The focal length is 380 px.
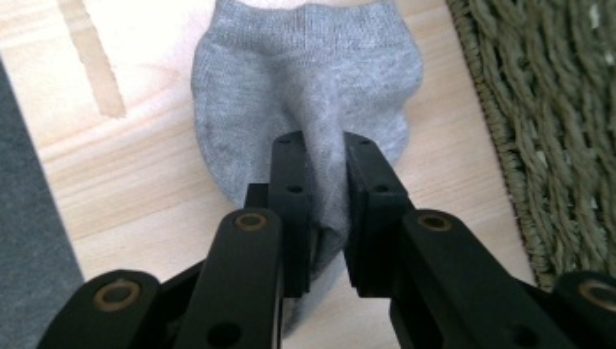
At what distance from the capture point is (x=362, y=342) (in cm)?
15.8

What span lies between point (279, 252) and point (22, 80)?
0.133m

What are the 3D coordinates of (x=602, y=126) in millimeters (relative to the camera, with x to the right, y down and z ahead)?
(83, -14, 110)

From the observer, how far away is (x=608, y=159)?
113 millimetres

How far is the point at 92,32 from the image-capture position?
14.0 cm

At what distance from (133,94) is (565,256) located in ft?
0.563

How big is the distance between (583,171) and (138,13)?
164mm

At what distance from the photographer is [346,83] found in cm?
12.5

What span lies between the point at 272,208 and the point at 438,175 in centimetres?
9.8

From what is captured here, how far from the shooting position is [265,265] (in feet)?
0.210

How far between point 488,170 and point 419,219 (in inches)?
3.90

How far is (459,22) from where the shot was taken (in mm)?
152

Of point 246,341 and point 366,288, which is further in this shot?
point 366,288

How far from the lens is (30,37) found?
13.7 centimetres

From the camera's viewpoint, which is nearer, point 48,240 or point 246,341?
point 246,341

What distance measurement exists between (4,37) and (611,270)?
225 mm

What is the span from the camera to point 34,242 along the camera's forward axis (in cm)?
73.4

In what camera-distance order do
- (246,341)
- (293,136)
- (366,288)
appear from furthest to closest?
(293,136), (366,288), (246,341)

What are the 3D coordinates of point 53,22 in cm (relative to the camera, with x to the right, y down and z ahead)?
(-9.5, -5.7, 13.8)

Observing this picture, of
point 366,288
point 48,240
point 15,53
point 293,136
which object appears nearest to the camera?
point 366,288

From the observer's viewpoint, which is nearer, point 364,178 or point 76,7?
point 364,178

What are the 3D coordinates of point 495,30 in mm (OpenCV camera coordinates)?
(67, -51, 137)

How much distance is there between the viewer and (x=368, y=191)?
0.274 ft
